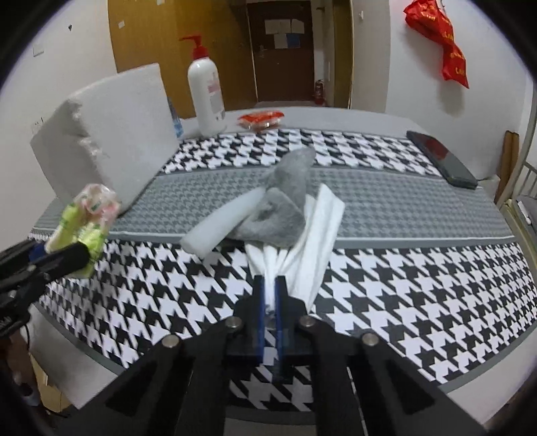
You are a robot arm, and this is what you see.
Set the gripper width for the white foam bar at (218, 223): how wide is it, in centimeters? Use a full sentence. Measured across, the white foam bar at (218, 223) comes to 2.1 cm.
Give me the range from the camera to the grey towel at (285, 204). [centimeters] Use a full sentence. The estimated depth of the grey towel at (285, 204) from the camera is 13.5 cm.
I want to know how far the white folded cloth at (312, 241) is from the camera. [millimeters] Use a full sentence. The distance between the lens and the white folded cloth at (312, 241) is 144 mm.
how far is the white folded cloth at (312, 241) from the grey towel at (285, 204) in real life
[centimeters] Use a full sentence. The distance separating the grey towel at (285, 204) and the white folded cloth at (312, 241) is roughly 3.4 cm.
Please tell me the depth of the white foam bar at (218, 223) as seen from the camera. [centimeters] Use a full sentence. Measured from the camera, the white foam bar at (218, 223) is 14.6 cm away.
